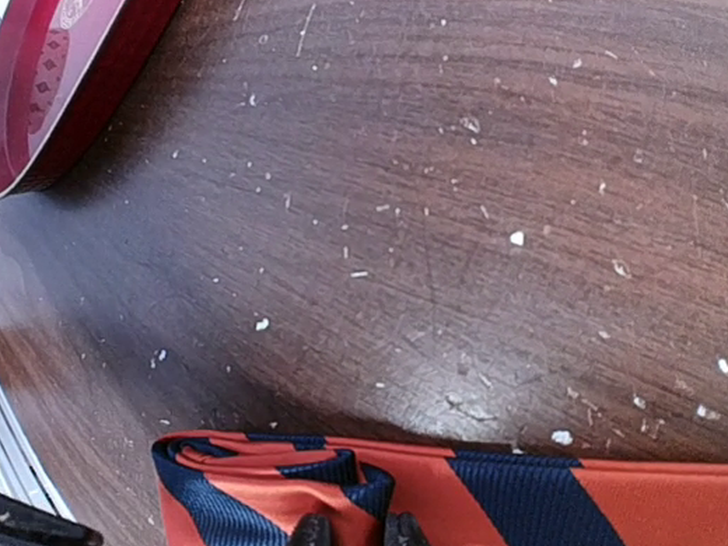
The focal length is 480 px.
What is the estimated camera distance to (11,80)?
29.5 cm

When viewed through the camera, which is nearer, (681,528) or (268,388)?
(681,528)

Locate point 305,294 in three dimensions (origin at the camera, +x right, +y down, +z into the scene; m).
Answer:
(-0.015, 0.006, 0.122)

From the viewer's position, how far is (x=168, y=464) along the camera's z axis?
107mm

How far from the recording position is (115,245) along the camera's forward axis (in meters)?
0.177

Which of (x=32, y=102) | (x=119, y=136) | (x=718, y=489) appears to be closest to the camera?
(x=718, y=489)

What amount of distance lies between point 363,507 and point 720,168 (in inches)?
3.80

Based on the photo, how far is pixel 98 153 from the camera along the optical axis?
19.3 centimetres

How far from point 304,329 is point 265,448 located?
33mm

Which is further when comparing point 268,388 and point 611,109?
point 268,388

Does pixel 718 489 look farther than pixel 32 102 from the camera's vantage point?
No

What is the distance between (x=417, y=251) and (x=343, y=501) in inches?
2.22

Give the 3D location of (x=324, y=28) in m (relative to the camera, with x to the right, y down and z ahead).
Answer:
(-0.011, -0.072, 0.127)

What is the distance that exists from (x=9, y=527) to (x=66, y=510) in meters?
0.180

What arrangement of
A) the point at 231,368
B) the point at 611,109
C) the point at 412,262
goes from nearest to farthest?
the point at 611,109
the point at 412,262
the point at 231,368

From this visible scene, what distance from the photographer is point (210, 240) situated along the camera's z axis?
144mm

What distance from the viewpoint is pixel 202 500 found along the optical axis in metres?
0.101

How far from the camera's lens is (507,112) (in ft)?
0.320

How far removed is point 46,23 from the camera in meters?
0.272

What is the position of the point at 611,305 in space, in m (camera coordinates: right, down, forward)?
(0.048, 0.006, 0.084)

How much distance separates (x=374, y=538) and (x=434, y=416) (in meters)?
0.030

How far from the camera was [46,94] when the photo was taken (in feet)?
0.815

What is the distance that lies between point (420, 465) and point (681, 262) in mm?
67
